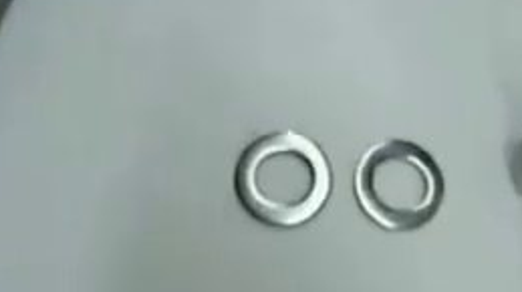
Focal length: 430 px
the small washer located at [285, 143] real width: 3 centimetres.
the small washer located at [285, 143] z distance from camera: 16 centimetres.
